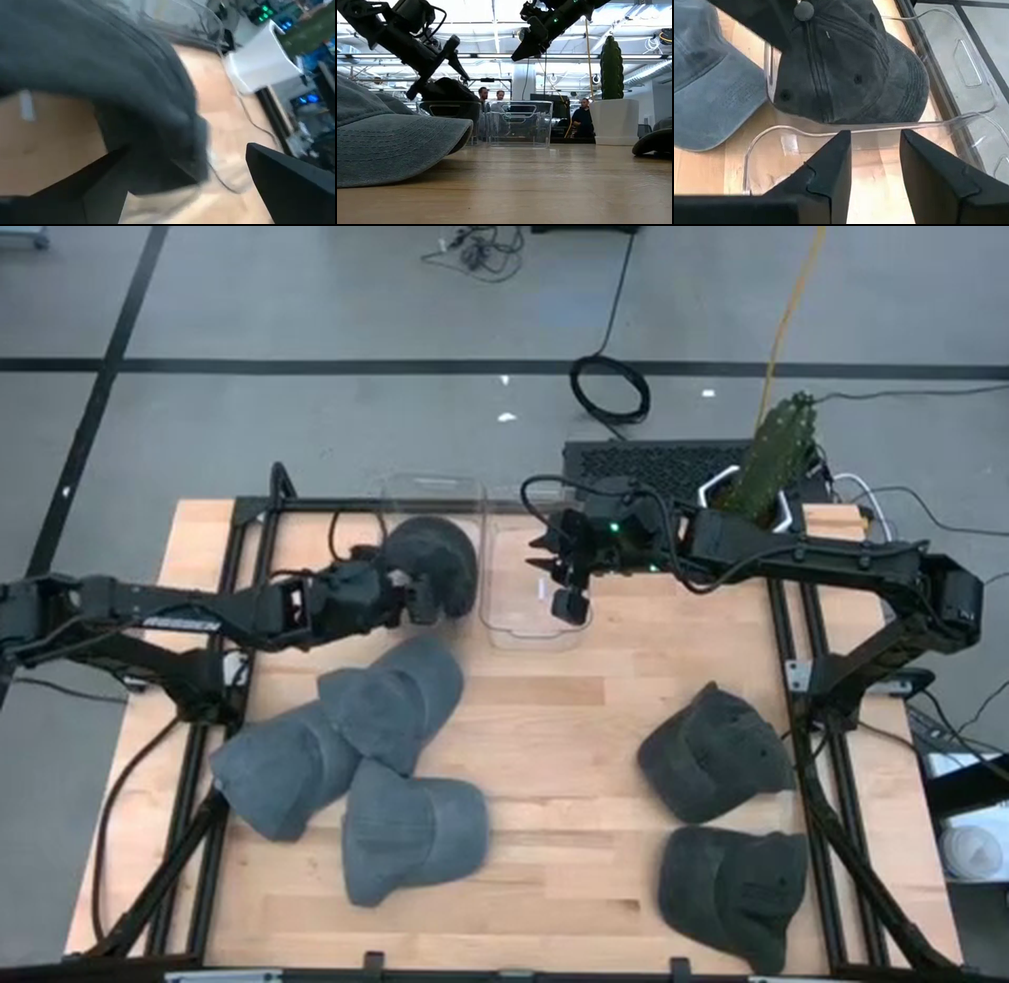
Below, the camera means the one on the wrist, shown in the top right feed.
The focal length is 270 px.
The dark grey hat near (x=850, y=59) — how far ahead of the fingertips along the approach axis? In inches, please. Reply in plain English.
Answer: Close to 5.4 inches.
How far must I translate sideways so my jaws align with the dark grey hat near (x=850, y=59)? In inches, please. Reply in plain English.
Answer: Roughly 0.3 inches left.
